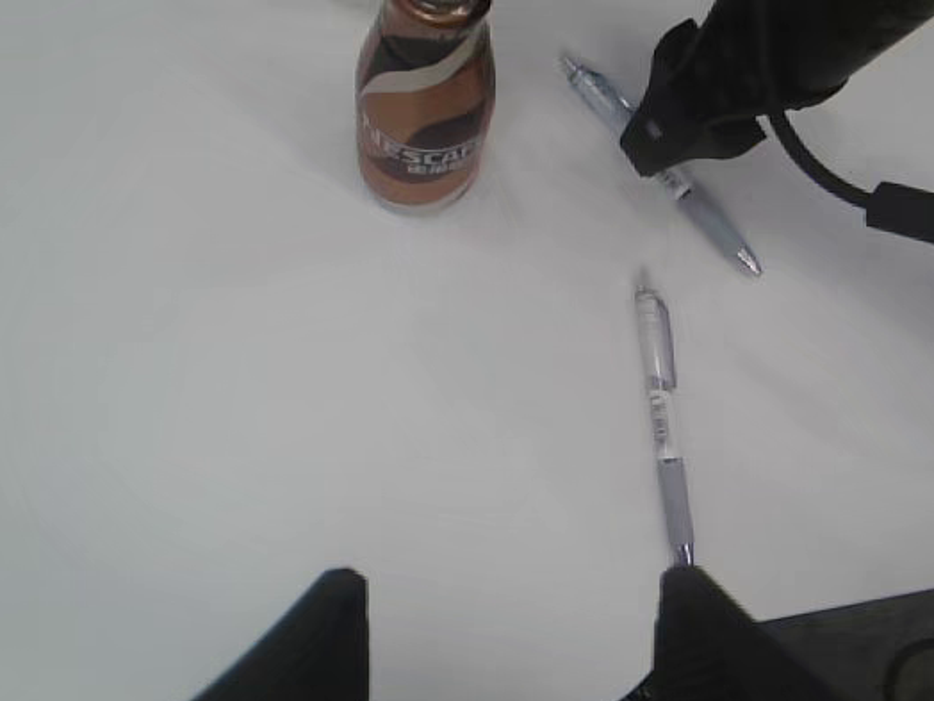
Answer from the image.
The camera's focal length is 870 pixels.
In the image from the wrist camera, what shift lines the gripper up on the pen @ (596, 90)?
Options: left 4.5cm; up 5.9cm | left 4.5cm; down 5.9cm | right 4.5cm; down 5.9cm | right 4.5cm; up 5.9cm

right 4.5cm; up 5.9cm

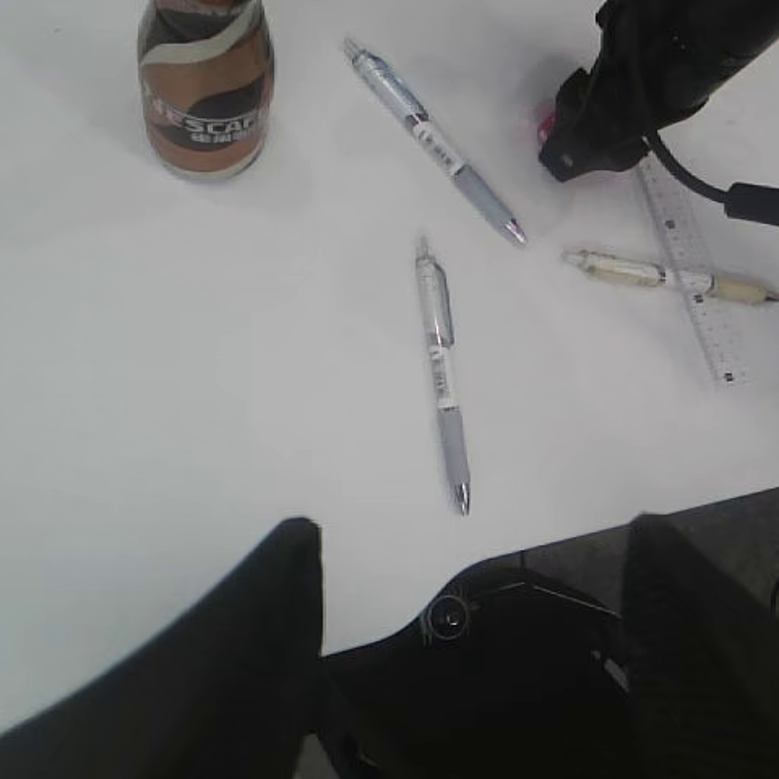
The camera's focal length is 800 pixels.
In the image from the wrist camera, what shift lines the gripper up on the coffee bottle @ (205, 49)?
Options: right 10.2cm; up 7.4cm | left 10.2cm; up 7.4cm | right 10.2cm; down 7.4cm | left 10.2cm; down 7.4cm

left 10.2cm; up 7.4cm

